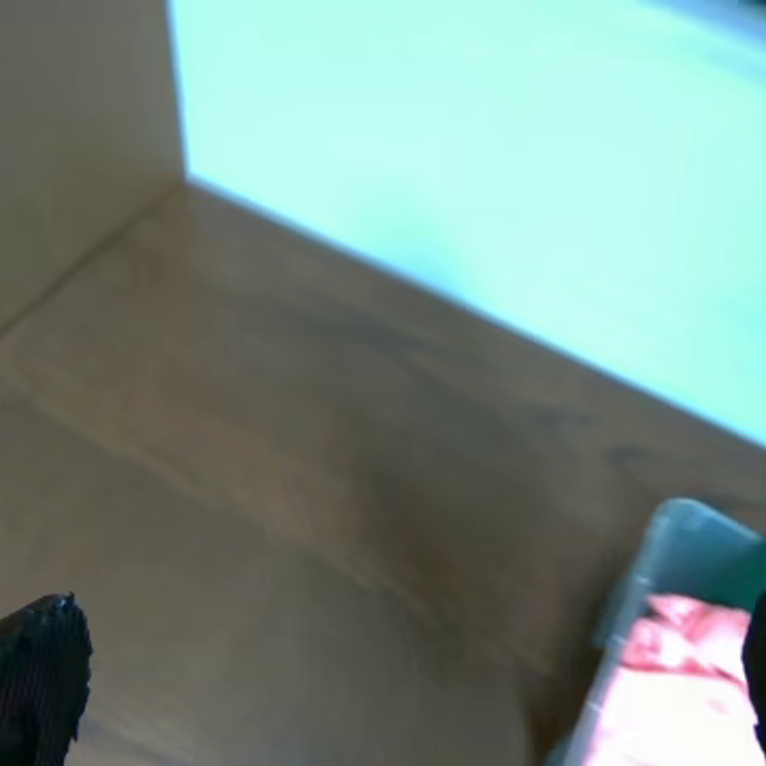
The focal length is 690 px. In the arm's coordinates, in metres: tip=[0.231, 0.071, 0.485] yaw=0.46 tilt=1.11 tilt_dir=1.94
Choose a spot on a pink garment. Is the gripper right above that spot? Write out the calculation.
Pink garment: at (679, 720)
Where the gripper would land: below the picture
Error right in the picture ≈ 0.247 m
Error up in the picture ≈ 0.065 m
Picture right, in the arm's axes = (cos(yaw), sin(yaw)) = (cos(0.46), sin(0.46)) = (0.896, 0.444)
Picture up, in the arm's axes = (-sin(yaw), cos(yaw)) = (-0.444, 0.896)
Move = error right × picture right + error up × picture up = 0.247 × (0.896, 0.444) + 0.065 × (-0.444, 0.896) = (0.192, 0.168) m
Goal = tip + move = (0.231, 0.071) + (0.192, 0.168) = (0.423, 0.239) m
Length of the move = √(0.192² + 0.168²) = 0.255 m
Lined up (within 0.02 m)? 0.255 ≥ 0.02, so no
